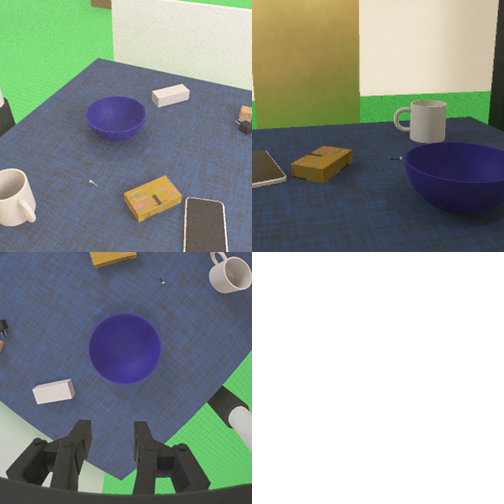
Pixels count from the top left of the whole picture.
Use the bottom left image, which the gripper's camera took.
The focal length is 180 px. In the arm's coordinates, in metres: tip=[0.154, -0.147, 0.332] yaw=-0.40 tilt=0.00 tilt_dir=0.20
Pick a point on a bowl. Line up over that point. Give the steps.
Bowl: at (124, 348)
Spot straight below the gripper: (124, 348)
Gap right in the picture: about 0.001 m
Gap up in the picture: about 0.000 m
Picture right, in the arm's axes = (cos(yaw), sin(yaw)) = (cos(-0.40), sin(-0.40)) = (0.921, -0.389)
Picture up, in the arm's axes = (-sin(yaw), cos(yaw)) = (0.389, 0.921)
Move = gap right * picture right + gap up * picture up = 0.001 * (0.921, -0.389) + 0.000 * (0.389, 0.921) = (0.001, 0.000) m
Goal = tip + move = (0.154, -0.147) + (0.001, 0.000) = (0.155, -0.147) m
Length of the move = sqrt(0.001^2 + 0.000^2) = 0.001 m
Lined up to begin with (within 0.02 m)? 0.001 < 0.02, so yes
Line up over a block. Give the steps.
Block: at (54, 391)
Spot straight below the gripper: (124, 348)
Gap right in the picture: about -0.175 m
Gap up in the picture: about -0.101 m
Picture right, in the arm's axes = (cos(yaw), sin(yaw)) = (cos(-0.40), sin(-0.40)) = (0.921, -0.389)
Picture up, in the arm's axes = (-sin(yaw), cos(yaw)) = (0.389, 0.921)
Move = gap right * picture right + gap up * picture up = -0.175 * (0.921, -0.389) + (-0.101) * (0.389, 0.921) = (-0.200, -0.025) m
Goal = tip + move = (0.154, -0.147) + (-0.200, -0.025) = (-0.046, -0.172) m
Length of the move = sqrt((-0.200)^2 + (-0.025)^2) = 0.202 m
Lined up to begin with (within 0.02 m)? 0.202 >= 0.02, so no
